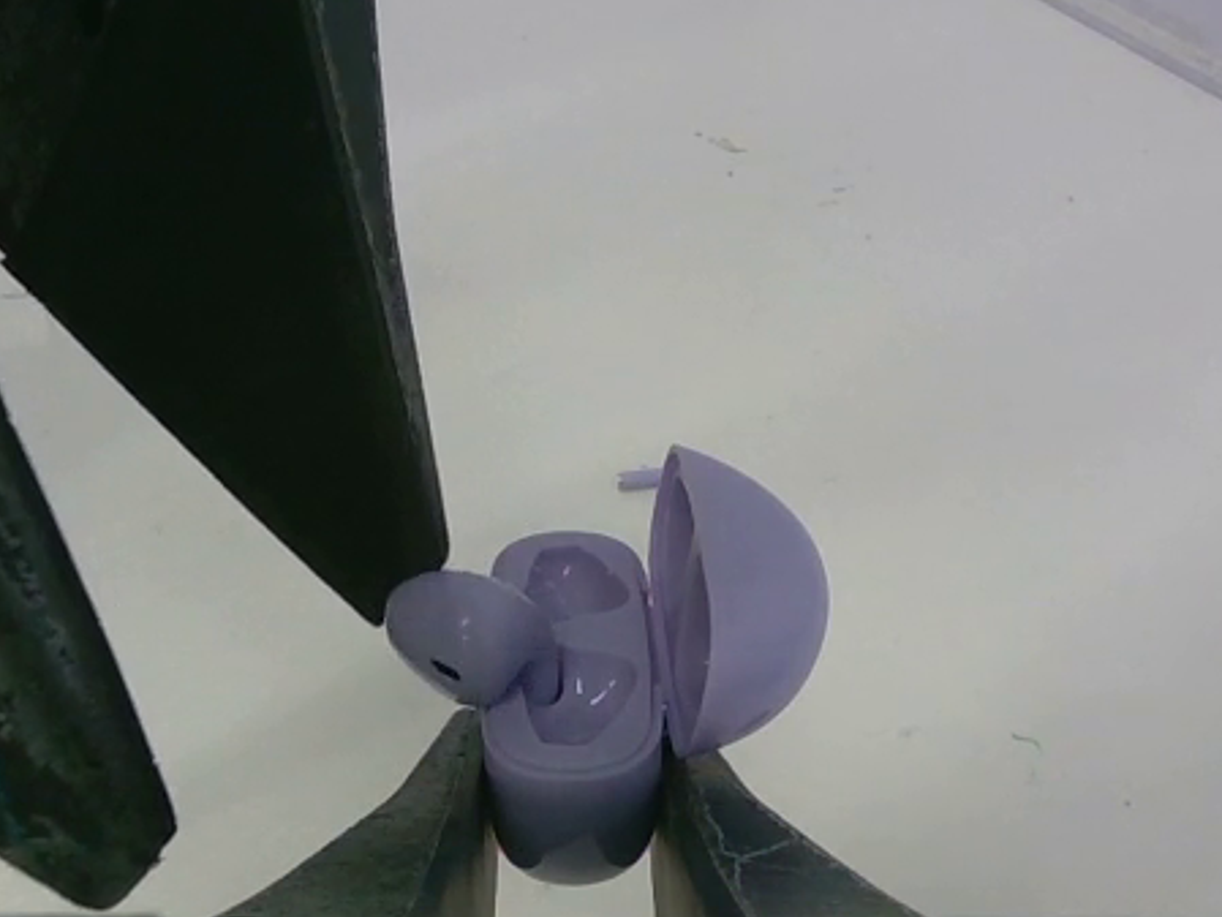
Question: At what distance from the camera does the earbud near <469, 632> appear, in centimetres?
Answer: About 11 centimetres

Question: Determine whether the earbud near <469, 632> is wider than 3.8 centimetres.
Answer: No

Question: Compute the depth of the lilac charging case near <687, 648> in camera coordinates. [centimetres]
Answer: About 12 centimetres

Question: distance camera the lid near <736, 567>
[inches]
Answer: About 5 inches

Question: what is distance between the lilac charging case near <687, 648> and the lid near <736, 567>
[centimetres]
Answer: About 1 centimetre

